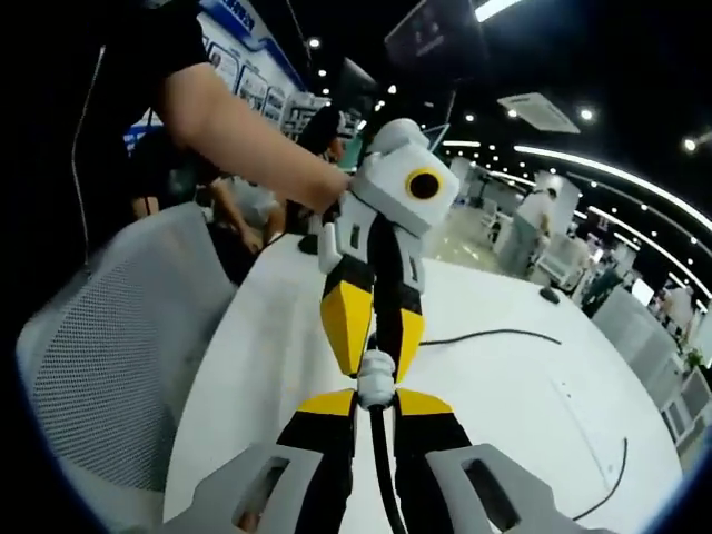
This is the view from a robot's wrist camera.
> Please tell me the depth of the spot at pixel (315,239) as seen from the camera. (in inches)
22.4
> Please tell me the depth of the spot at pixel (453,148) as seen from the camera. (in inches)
199.6
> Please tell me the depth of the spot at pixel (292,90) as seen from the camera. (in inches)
108.2
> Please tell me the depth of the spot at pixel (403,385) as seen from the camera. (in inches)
10.9
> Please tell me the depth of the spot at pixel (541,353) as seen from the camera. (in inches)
15.7
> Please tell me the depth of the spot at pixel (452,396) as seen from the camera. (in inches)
10.8
